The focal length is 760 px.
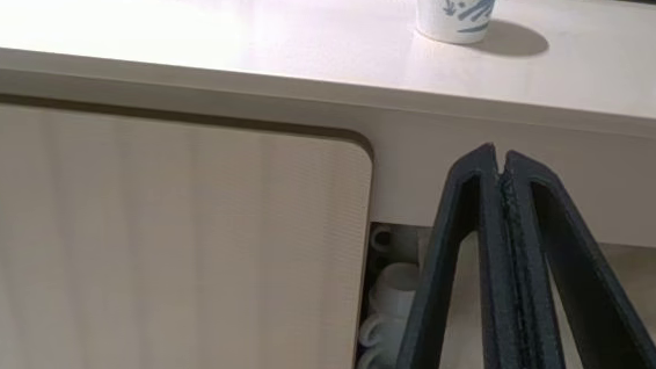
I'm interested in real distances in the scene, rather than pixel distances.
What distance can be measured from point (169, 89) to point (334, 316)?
7.89 inches

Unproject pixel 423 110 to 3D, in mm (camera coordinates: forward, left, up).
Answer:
(480, -62, 47)

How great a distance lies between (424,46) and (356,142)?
9.9 cm

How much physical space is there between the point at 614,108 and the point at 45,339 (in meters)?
0.45

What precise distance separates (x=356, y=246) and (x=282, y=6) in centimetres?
19.1

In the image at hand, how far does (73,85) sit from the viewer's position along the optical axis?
496 millimetres

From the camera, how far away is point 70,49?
0.49 m

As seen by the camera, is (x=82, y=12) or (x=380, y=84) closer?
(x=380, y=84)

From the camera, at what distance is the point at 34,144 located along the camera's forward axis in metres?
0.51

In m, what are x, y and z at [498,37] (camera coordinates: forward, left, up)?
(0.563, -0.130, 0.111)

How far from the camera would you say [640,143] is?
1.565 ft

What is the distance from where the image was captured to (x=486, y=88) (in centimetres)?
48.4

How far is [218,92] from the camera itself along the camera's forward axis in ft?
1.60

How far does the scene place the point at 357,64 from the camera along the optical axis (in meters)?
0.50

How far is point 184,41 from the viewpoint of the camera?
0.51 m

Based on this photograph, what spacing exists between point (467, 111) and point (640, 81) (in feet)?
0.46

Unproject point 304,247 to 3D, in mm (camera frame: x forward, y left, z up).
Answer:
(533, 14, -43)

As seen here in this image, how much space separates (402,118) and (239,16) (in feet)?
0.49

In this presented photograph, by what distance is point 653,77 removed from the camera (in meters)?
0.53
